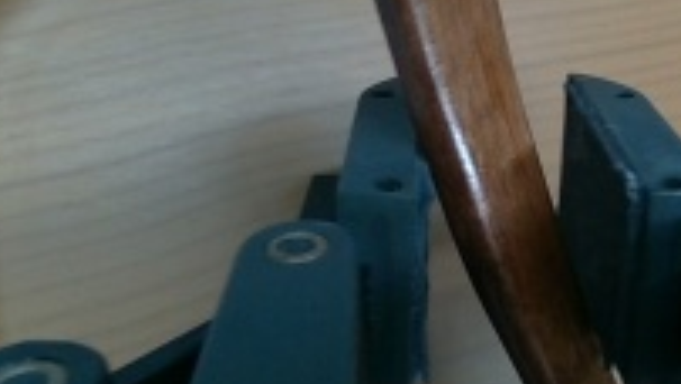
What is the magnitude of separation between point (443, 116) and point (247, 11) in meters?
0.050

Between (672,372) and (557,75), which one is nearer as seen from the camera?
(672,372)

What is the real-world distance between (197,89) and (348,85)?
2.3 cm

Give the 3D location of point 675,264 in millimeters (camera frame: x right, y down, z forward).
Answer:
(35, 8, 73)

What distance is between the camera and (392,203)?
0.248 ft

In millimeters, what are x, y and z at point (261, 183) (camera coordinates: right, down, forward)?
(-11, -1, 111)

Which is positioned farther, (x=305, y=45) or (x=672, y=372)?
(x=305, y=45)

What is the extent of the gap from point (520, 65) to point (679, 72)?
0.035 metres

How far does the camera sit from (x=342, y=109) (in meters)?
0.117

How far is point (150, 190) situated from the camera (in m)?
0.108

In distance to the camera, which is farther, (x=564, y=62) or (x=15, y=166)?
(x=564, y=62)

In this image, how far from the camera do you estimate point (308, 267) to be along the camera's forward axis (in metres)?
0.071

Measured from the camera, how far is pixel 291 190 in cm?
11.2

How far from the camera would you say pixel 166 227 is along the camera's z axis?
4.22 inches

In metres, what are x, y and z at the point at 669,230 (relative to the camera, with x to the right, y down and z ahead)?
(0.034, 0.004, 0.071)

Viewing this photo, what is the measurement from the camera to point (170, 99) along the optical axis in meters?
0.111

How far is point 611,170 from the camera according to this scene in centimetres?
7.7

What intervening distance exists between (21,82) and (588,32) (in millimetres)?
94

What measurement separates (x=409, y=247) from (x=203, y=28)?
0.055 meters

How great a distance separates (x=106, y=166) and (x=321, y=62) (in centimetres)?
3.5

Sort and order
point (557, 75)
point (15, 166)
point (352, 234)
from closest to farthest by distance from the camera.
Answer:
point (352, 234) → point (15, 166) → point (557, 75)

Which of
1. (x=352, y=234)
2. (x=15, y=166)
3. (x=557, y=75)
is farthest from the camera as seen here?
(x=557, y=75)

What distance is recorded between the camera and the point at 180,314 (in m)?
0.106
